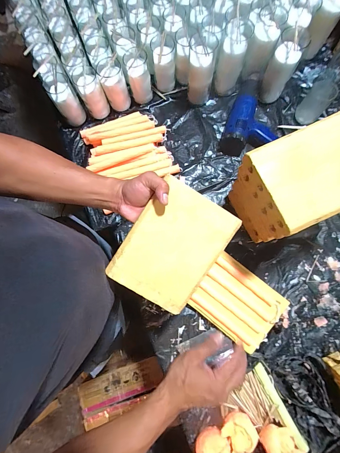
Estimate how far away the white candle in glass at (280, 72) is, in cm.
60.2
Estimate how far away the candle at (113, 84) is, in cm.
64.0
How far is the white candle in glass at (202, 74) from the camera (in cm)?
61.9
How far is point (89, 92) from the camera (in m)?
0.60
